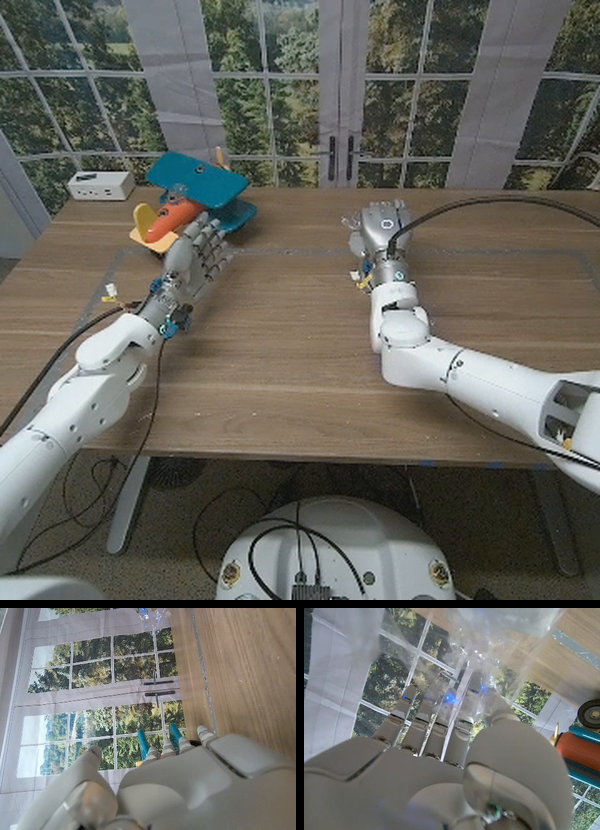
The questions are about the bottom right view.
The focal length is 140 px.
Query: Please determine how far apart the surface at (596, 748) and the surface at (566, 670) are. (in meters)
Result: 0.183 m
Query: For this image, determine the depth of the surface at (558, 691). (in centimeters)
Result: 40.5 cm
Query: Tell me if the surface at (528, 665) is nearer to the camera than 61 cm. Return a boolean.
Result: True
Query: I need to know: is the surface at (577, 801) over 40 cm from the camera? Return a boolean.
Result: True
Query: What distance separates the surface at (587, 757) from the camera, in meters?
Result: 0.303 m
